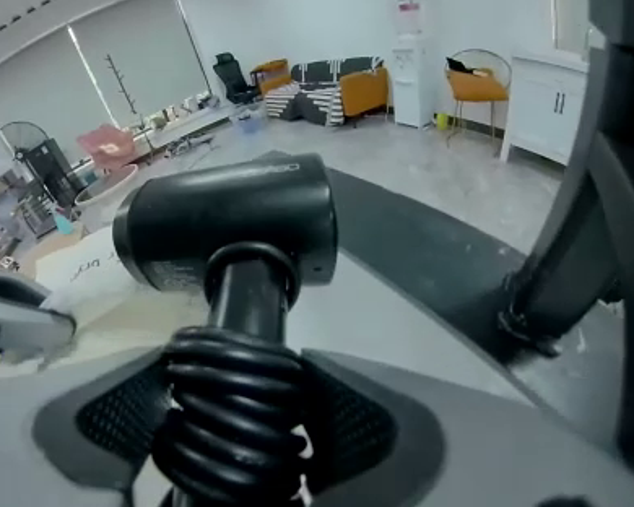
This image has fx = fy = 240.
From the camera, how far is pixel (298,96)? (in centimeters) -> Maybe 271.2 centimeters.
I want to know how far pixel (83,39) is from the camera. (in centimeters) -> It's roughly 163.3 centimeters from the lens.
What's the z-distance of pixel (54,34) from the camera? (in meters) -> I'd estimate 1.274 meters.
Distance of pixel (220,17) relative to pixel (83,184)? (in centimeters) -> It comes to 358.6 centimeters.
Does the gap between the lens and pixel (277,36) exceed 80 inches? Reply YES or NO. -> YES.
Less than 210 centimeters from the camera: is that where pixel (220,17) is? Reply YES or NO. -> NO.
